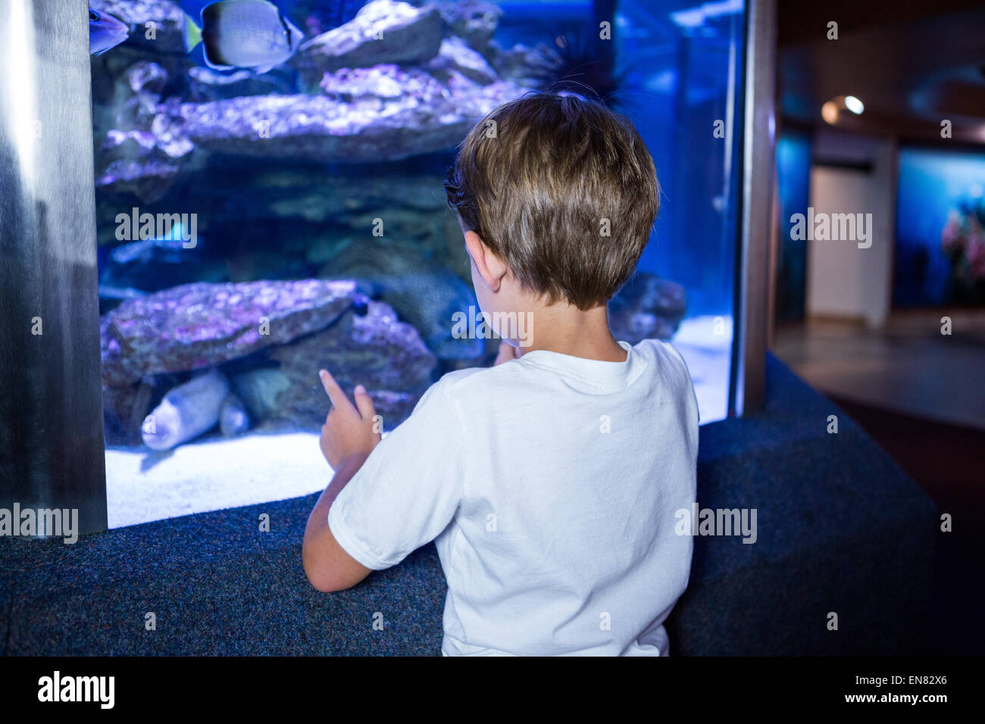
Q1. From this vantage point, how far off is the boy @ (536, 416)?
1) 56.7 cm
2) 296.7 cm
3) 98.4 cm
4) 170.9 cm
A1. 3) 98.4 cm

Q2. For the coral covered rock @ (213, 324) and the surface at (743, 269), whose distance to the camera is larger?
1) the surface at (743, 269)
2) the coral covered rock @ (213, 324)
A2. 1) the surface at (743, 269)

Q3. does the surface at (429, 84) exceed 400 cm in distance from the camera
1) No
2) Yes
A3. 1) No

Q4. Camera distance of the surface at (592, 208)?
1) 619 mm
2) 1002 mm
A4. 2) 1002 mm

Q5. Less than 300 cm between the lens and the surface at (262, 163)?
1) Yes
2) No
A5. 1) Yes

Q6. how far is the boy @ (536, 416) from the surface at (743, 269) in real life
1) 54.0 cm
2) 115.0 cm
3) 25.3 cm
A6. 2) 115.0 cm

